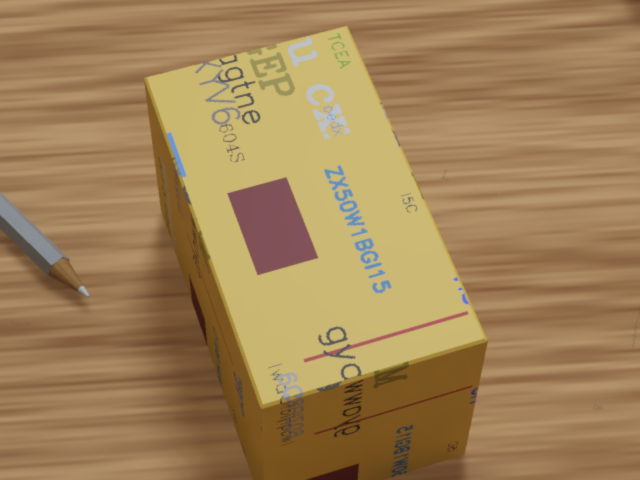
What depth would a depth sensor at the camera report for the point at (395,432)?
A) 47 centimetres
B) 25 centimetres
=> A) 47 centimetres
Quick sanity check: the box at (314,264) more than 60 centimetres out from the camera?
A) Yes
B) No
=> B) No
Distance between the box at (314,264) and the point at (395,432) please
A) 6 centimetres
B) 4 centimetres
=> A) 6 centimetres
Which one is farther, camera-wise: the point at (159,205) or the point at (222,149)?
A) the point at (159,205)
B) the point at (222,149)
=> A) the point at (159,205)
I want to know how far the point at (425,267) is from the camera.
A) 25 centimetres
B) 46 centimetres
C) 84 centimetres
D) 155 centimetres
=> B) 46 centimetres
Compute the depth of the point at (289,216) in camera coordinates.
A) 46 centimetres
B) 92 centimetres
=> A) 46 centimetres
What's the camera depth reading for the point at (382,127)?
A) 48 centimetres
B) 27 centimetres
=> A) 48 centimetres
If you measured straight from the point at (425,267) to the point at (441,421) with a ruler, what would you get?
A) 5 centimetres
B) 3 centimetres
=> A) 5 centimetres
